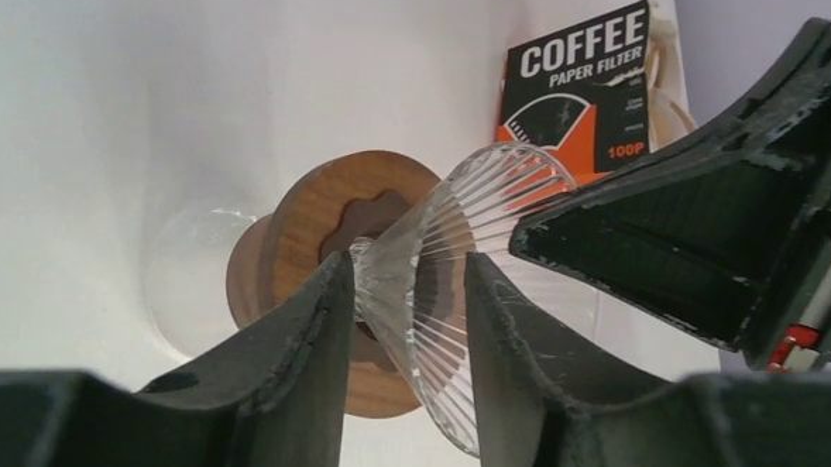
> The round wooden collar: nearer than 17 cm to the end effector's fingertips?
yes
